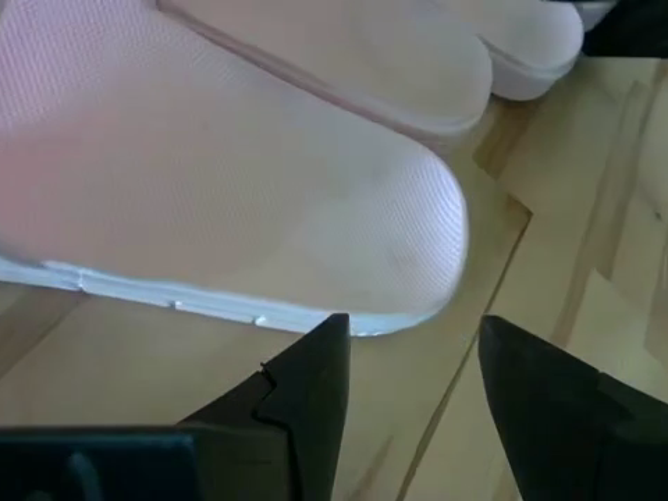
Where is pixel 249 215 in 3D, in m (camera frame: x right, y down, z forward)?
(-0.025, -0.011, 0.142)

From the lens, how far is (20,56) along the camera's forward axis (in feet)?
0.430

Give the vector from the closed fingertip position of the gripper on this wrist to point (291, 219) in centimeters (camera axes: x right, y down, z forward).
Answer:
(-3.4, -3.0, 3.8)

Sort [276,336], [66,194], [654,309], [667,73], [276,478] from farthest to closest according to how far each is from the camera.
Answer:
1. [667,73]
2. [654,309]
3. [276,336]
4. [66,194]
5. [276,478]

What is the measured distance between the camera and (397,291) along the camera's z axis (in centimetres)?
14.8

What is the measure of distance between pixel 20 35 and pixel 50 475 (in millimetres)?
138

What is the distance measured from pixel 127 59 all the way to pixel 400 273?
10.8 centimetres

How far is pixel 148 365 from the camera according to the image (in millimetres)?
139

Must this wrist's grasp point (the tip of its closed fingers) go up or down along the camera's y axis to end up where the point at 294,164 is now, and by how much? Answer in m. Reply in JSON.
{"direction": "up", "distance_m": 0.048}

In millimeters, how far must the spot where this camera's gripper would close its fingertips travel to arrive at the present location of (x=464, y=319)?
84

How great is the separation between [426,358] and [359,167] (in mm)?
77

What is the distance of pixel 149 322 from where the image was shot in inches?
5.65

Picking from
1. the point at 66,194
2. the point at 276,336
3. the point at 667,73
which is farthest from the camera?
the point at 667,73

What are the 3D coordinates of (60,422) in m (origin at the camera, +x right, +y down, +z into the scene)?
(-0.074, 0.047, 0.128)

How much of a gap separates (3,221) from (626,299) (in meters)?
0.261

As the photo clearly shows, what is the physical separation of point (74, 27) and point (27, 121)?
0.034 metres

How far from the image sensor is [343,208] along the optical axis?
15.3 cm

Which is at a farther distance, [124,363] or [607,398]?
[124,363]

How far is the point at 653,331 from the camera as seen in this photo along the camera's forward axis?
0.734 ft

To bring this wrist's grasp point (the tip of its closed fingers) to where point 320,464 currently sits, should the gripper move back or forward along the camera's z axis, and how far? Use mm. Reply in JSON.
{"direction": "back", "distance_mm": 31}

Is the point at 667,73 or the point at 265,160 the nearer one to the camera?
the point at 265,160

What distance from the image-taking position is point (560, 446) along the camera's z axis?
6.6 centimetres

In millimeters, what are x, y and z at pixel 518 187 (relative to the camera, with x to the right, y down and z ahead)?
(95, -32, 223)

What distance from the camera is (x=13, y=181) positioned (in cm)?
12.1

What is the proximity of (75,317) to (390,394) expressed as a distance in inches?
4.09

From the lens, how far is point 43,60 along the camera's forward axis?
133 millimetres

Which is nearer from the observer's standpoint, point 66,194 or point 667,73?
point 66,194
